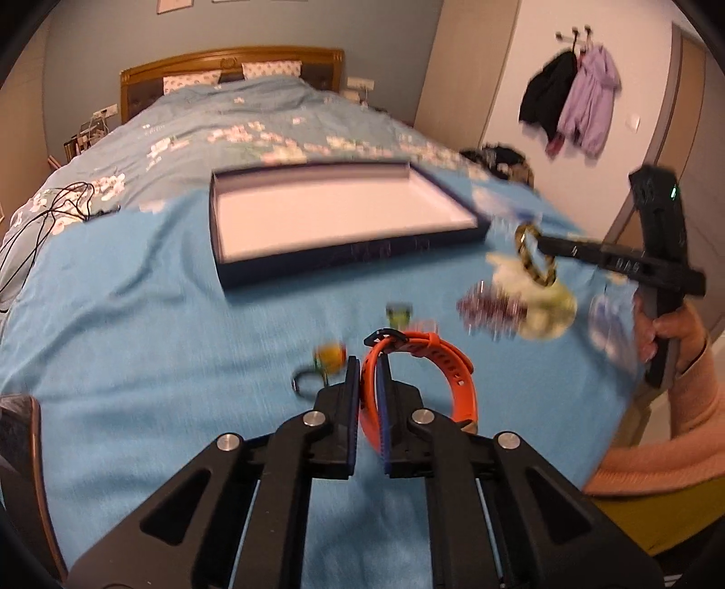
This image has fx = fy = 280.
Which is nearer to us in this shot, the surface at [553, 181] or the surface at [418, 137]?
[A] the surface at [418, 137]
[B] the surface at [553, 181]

A

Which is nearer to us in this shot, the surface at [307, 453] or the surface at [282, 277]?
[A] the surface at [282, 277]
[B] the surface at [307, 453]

B

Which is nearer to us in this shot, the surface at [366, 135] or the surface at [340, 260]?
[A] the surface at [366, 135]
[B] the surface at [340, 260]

B

